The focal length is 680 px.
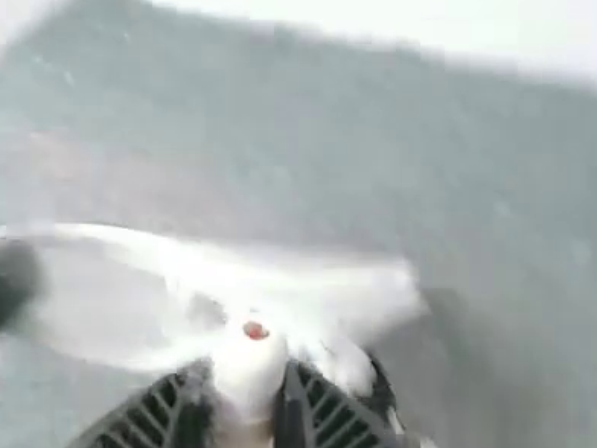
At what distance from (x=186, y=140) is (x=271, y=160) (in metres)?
0.096

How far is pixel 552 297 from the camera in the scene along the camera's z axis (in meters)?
0.432

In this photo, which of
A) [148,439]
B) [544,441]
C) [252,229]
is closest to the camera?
[148,439]

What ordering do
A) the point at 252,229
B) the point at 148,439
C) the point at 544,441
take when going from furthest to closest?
the point at 252,229
the point at 544,441
the point at 148,439

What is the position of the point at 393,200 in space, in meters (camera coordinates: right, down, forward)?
(0.072, -0.018, 0.521)

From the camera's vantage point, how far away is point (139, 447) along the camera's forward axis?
0.105 m

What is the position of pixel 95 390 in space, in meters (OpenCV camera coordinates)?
(-0.133, 0.109, 0.441)

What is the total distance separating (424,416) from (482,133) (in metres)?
0.258

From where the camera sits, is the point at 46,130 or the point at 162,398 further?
the point at 46,130

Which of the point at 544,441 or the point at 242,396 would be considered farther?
the point at 544,441

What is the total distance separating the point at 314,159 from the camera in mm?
575

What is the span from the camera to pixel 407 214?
1.669 ft

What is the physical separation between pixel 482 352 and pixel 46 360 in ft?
0.955

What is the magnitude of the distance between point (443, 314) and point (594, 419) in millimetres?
107

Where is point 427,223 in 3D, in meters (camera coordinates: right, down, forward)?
(0.093, 0.000, 0.498)

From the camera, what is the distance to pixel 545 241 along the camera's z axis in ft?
1.523

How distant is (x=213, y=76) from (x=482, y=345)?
0.399 metres

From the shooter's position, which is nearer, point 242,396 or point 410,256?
point 242,396

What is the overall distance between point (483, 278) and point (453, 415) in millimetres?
106

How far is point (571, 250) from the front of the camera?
455mm

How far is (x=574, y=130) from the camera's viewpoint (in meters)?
0.530

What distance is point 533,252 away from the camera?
46.0 centimetres

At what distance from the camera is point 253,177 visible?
577 millimetres
